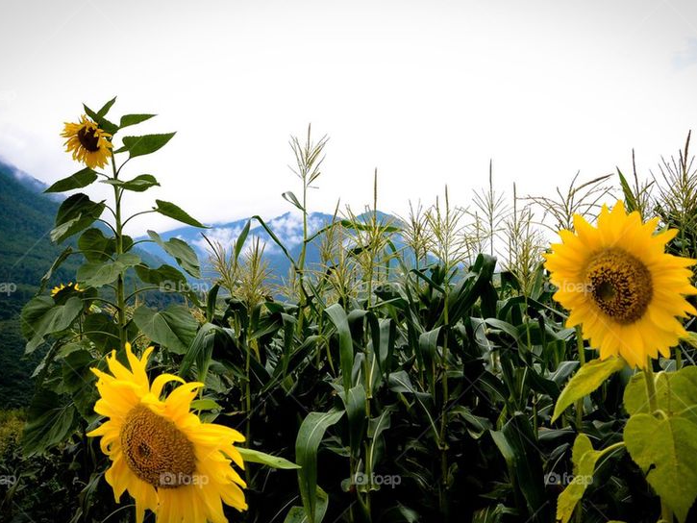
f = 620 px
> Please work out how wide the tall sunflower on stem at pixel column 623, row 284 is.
232 mm
